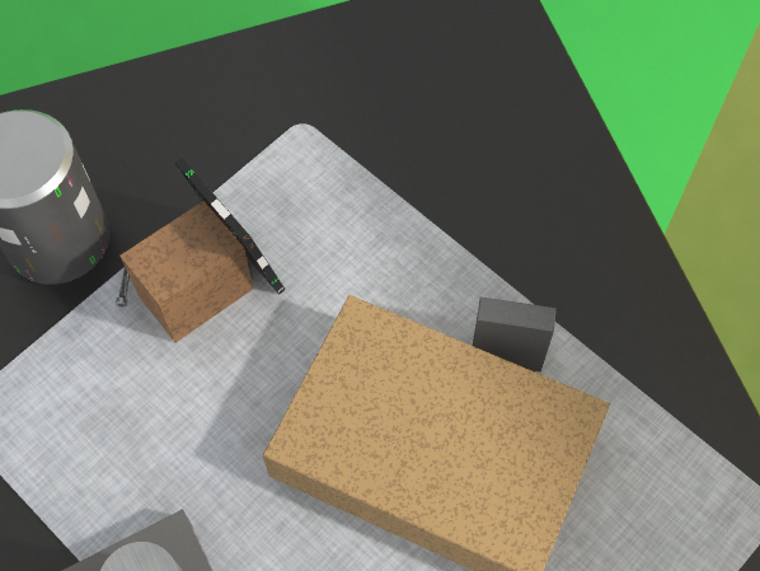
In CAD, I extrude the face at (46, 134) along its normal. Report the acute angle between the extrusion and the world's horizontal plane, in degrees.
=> 90°
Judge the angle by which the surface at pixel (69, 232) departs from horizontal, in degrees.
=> 90°
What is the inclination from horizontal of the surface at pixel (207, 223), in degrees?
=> 0°
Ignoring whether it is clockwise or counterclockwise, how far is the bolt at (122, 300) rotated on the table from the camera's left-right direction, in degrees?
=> 86°
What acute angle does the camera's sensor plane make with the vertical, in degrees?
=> 63°
